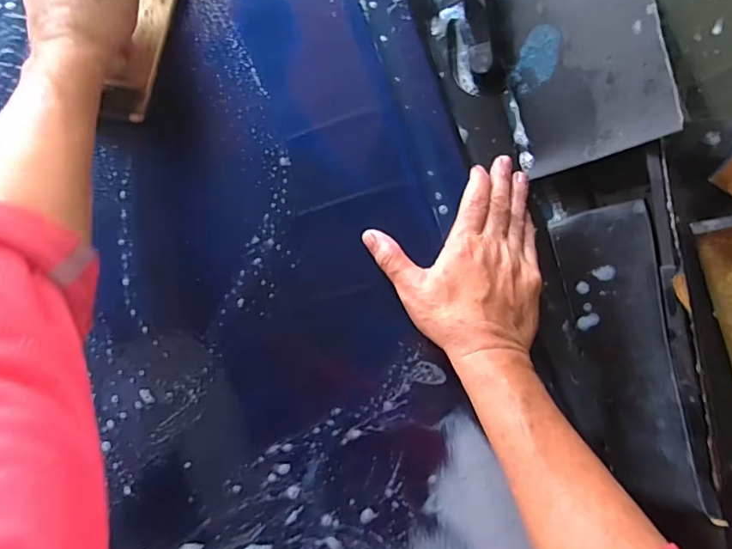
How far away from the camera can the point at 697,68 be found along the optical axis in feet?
1.216

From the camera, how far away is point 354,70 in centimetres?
43.3

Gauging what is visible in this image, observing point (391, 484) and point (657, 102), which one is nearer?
point (657, 102)

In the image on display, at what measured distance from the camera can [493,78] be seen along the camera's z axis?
0.459m

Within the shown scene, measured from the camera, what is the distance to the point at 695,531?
0.391 meters

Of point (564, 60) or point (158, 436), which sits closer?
point (564, 60)

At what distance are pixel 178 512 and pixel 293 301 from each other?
7.94 inches

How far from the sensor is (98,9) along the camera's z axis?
37.1 cm

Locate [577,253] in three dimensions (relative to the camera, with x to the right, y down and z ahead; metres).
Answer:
(0.191, -0.020, 0.421)

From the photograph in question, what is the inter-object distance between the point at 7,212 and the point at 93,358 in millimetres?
219

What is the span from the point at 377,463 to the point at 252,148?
0.299 metres

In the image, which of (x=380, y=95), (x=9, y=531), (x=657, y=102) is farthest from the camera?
(x=380, y=95)

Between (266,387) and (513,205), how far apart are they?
0.269 meters

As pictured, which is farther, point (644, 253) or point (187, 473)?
point (187, 473)

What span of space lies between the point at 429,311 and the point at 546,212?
16.0 cm

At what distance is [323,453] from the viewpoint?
1.416 feet

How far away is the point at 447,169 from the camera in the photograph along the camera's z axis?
42.2 centimetres

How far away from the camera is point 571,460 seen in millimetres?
316

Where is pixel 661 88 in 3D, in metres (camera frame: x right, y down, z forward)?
(0.229, -0.143, 0.346)

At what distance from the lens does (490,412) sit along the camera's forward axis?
34.5 centimetres

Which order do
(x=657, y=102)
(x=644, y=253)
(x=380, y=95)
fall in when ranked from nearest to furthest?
(x=657, y=102), (x=644, y=253), (x=380, y=95)

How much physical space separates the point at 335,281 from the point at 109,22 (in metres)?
0.277

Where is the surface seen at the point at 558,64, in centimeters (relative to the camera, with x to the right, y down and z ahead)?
(17.5, -19.2, 41.0)
